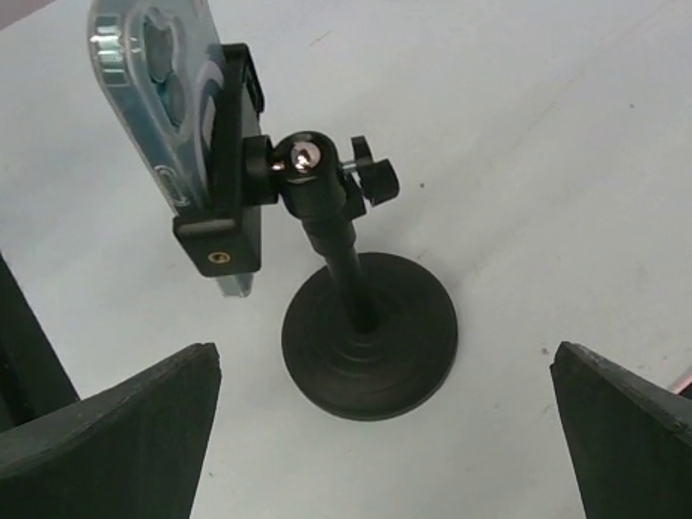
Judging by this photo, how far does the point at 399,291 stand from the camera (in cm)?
38.3

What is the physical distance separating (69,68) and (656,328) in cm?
55.0

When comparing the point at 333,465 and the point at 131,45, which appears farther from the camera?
the point at 333,465

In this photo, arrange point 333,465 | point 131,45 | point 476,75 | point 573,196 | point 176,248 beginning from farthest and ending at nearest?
point 476,75, point 176,248, point 573,196, point 333,465, point 131,45

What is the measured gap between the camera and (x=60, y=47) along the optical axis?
595 millimetres

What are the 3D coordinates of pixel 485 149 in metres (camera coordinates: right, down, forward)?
(0.105, -0.082, 0.440)

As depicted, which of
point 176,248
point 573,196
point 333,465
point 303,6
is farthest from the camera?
point 303,6

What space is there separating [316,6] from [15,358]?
390 millimetres

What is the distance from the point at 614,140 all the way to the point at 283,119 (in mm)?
259

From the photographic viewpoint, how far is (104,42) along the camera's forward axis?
0.530ft

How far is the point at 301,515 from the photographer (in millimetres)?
333

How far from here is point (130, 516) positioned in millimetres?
101

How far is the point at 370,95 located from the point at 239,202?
12.08 inches

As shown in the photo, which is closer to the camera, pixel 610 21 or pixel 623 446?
pixel 623 446

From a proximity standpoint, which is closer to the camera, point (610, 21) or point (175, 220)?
point (175, 220)

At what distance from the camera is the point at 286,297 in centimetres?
40.8

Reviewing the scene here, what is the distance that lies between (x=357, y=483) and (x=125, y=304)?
0.212 meters

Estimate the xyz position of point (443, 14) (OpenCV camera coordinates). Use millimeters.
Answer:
(86, -216, 524)

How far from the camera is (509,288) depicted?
0.379 meters

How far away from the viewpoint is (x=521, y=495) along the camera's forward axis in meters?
0.314

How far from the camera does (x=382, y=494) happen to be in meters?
0.330

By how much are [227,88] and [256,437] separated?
0.706 feet

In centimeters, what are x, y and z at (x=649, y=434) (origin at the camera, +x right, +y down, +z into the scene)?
(4.9, 2.8, 9.0)
